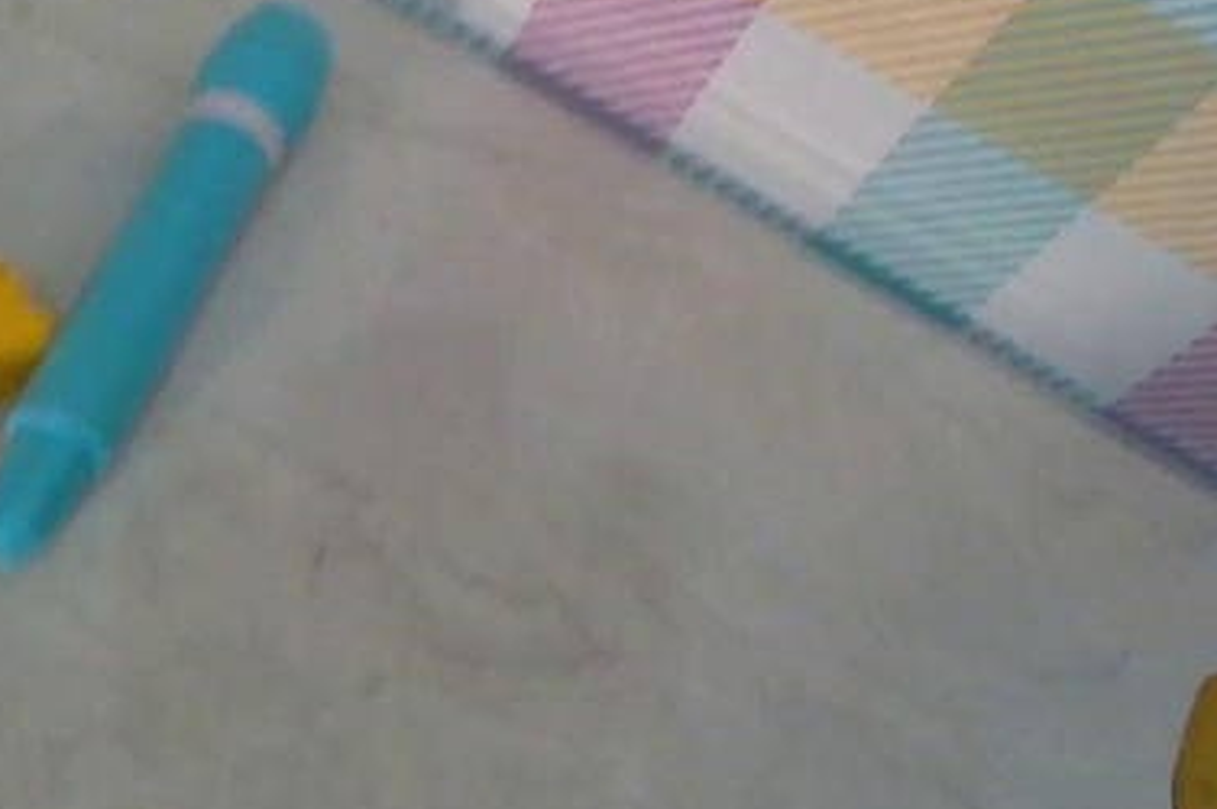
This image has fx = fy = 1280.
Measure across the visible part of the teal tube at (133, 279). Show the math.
True size: about 3.3 cm
Edges: (101, 261), (194, 313)
Size in pixels = sqrt((194 - 101)^2 + (313 - 261)^2) = 107 px
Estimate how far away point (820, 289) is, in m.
0.579
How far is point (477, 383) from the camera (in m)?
0.465
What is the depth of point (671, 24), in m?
0.576
